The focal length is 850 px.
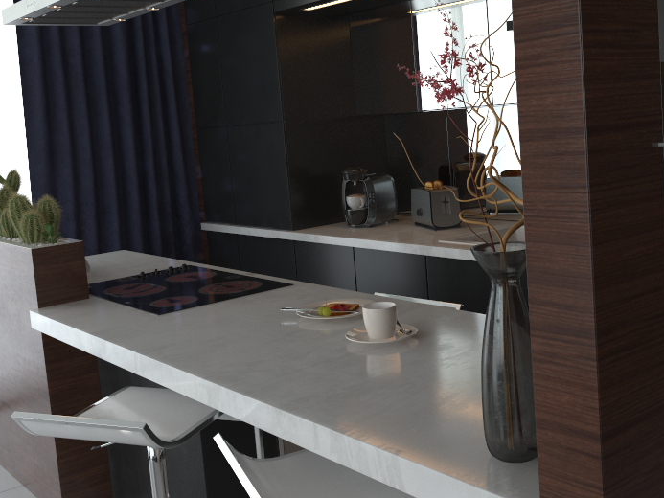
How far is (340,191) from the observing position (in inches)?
179

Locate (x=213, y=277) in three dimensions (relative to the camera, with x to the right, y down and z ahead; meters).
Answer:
(-0.44, 0.10, 3.21)

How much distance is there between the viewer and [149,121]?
4875 millimetres

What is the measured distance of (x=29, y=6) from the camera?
10.5ft

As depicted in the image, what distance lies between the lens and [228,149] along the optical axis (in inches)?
188

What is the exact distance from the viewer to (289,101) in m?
4.30

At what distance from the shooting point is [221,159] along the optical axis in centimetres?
484

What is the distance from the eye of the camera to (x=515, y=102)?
3669mm

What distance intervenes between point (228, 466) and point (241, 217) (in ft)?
7.80

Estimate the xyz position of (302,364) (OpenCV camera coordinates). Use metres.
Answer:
(-0.07, 0.27, 1.98)

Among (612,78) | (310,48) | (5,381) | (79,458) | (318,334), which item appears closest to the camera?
(612,78)

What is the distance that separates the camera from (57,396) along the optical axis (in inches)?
117

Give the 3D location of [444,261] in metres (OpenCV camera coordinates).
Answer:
(0.47, 0.05, 3.50)

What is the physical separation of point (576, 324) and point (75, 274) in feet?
7.33

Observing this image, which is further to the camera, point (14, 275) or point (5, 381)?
point (5, 381)

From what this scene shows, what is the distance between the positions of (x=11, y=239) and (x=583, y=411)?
2.63 m

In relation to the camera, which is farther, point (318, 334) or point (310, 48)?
point (310, 48)

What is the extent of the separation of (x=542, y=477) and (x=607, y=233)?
36 cm

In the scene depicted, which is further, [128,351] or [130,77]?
[130,77]

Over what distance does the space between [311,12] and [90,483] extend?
2.51m

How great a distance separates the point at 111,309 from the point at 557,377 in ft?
6.35

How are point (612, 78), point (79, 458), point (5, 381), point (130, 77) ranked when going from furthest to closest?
point (130, 77), point (5, 381), point (79, 458), point (612, 78)

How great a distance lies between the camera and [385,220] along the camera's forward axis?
4.32 metres
